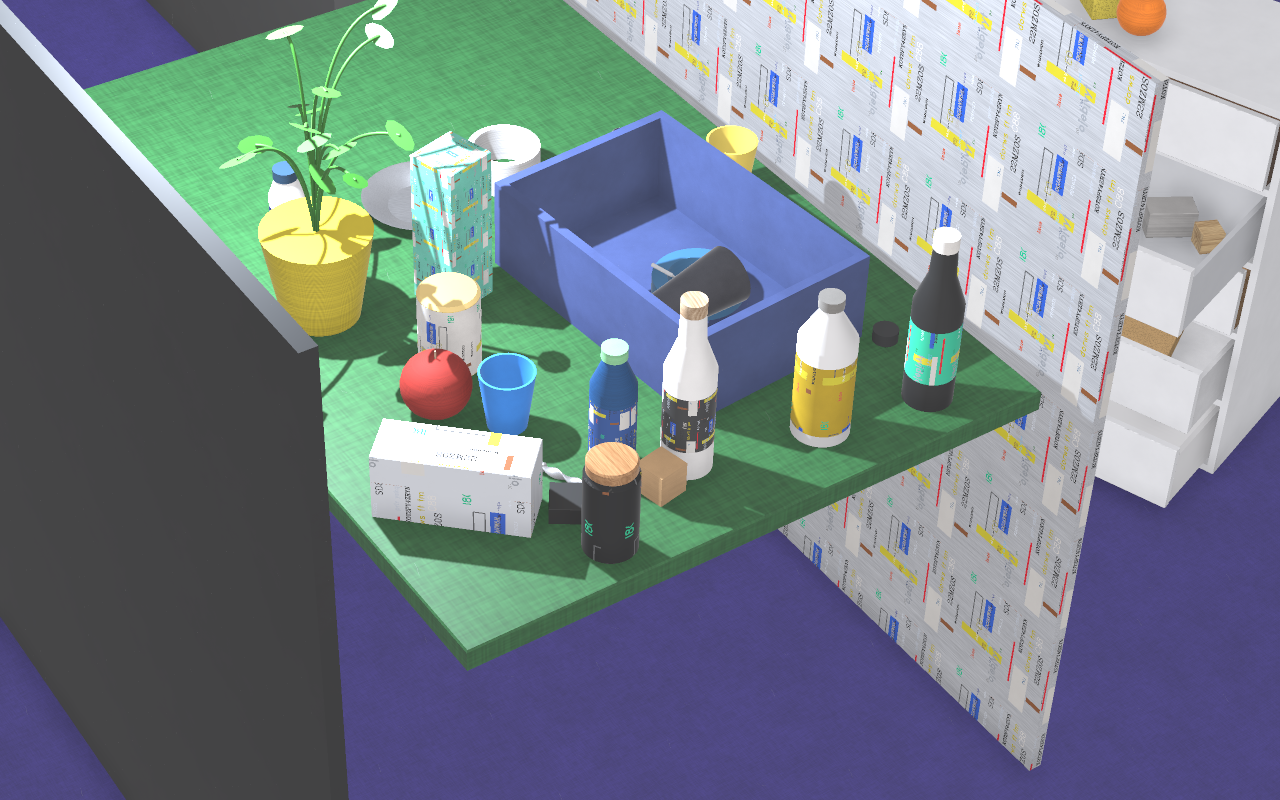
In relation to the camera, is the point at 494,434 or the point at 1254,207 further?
the point at 1254,207

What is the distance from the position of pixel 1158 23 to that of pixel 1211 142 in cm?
18.7

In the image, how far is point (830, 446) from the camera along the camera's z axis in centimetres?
292.3

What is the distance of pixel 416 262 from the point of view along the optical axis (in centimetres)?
308.1

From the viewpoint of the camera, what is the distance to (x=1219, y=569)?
380.6 centimetres

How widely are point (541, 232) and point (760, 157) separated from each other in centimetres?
56.1

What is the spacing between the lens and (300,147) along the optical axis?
2.891 metres

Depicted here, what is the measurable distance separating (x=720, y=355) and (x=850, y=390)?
0.152m

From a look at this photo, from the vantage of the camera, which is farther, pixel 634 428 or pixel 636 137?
pixel 636 137

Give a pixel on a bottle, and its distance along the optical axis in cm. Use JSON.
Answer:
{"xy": [825, 374], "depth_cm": 285.3}

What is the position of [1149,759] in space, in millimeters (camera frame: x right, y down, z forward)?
(693, 489, 3514)

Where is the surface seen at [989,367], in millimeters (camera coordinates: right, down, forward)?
(411, -38, 3040)

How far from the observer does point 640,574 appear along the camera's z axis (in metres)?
2.758

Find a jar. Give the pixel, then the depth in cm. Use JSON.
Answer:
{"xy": [611, 503], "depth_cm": 270.2}

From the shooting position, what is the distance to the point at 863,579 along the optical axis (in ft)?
12.093

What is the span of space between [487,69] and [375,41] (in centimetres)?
60.4

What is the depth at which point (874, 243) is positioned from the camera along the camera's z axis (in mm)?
3357

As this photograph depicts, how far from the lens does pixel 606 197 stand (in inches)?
126.85

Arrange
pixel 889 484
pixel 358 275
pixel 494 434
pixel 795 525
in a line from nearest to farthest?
pixel 494 434, pixel 358 275, pixel 889 484, pixel 795 525
